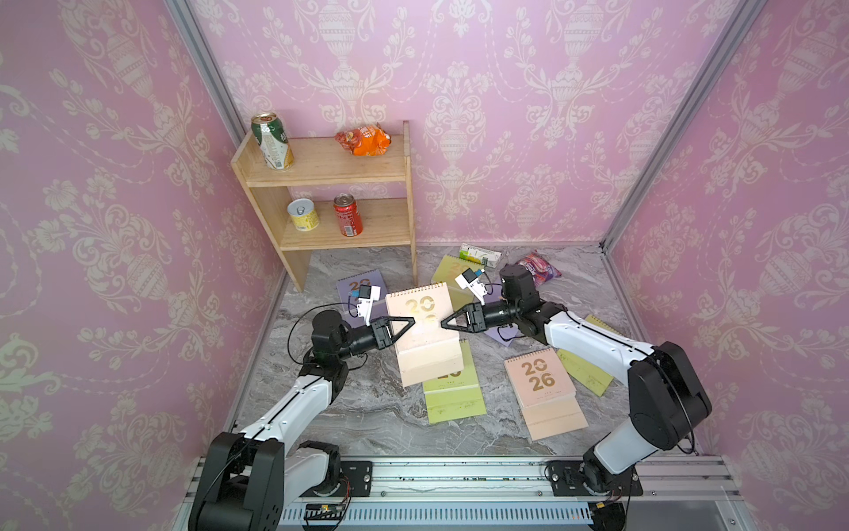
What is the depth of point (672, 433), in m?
0.44
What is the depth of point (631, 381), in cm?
46.6
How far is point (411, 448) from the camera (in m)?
0.80
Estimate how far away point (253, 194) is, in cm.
79.4
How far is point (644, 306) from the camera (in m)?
1.07
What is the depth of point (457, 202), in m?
1.12
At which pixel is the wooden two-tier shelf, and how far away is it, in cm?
(334, 198), 88.5 cm
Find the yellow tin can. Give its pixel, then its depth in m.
(303, 211), 0.938 m
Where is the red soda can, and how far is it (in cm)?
(349, 215), 88.5 cm
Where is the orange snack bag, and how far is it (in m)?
(369, 139), 0.773 m
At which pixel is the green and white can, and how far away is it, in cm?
(270, 134), 71.7 cm
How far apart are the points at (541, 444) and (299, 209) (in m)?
0.89
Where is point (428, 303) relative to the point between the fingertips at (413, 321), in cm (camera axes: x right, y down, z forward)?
3.4, -4.2, 0.8
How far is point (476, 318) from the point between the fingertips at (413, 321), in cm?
15.0
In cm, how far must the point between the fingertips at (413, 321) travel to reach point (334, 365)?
20.1
